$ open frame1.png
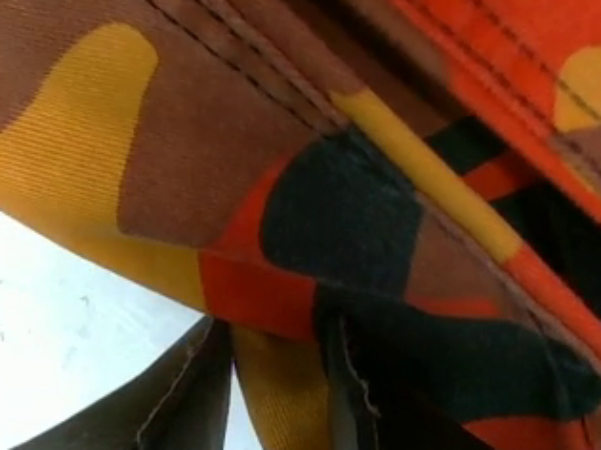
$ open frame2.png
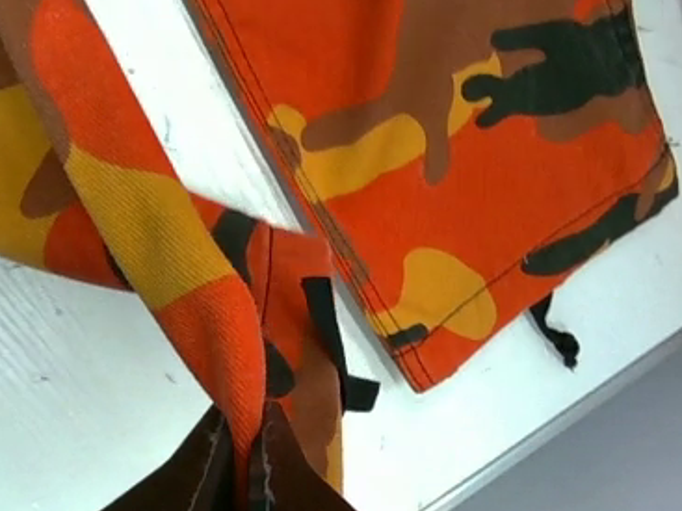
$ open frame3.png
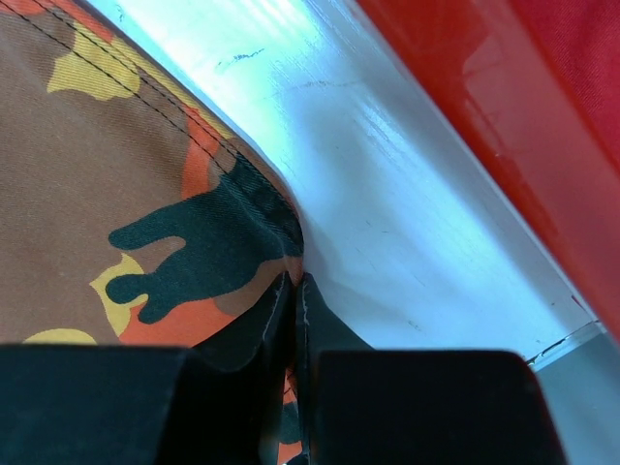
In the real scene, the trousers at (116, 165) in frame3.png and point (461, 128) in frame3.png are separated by 114 mm, point to point.
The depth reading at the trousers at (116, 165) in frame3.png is 127 mm.
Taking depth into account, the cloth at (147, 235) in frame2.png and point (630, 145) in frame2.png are 303 mm apart.
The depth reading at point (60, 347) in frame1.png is 166 mm.
